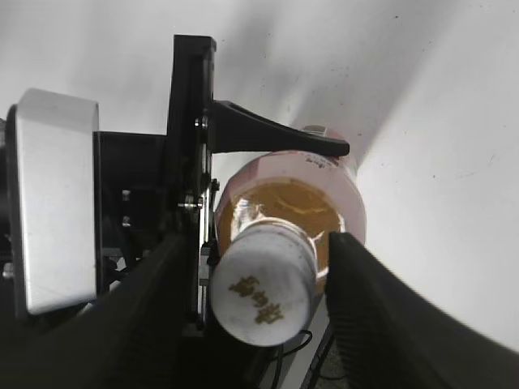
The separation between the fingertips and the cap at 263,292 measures 0.015 metres.
